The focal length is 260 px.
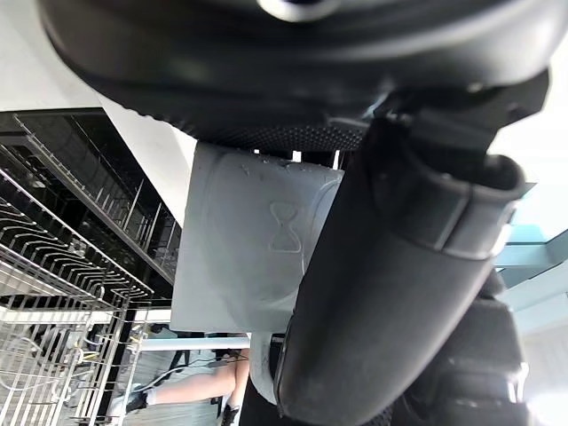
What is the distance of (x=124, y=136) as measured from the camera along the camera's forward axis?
0.615 feet

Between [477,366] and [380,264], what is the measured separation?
6.4 cm

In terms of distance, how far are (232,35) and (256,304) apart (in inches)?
2.64

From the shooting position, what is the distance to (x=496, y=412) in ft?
0.26

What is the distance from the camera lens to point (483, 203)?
3.9 centimetres

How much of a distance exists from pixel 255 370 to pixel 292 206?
0.192ft

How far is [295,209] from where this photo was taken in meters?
0.08

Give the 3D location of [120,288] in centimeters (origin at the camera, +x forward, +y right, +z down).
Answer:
(57.3, -38.0, 13.6)

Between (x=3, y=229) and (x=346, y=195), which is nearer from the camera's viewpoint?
(x=346, y=195)

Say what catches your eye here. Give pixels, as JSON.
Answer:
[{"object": "wall", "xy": [545, 342]}]

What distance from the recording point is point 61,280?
0.49 m

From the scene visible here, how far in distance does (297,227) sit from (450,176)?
0.161 feet

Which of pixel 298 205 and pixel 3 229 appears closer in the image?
pixel 298 205

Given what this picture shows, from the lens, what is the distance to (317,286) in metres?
0.05

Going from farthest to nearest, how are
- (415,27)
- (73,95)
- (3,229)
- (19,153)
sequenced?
(3,229), (19,153), (73,95), (415,27)

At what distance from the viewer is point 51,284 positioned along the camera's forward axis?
0.50 meters

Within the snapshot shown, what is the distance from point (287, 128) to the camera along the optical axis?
0.07m

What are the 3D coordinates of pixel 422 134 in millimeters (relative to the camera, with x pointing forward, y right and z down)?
(41, 19, -14)
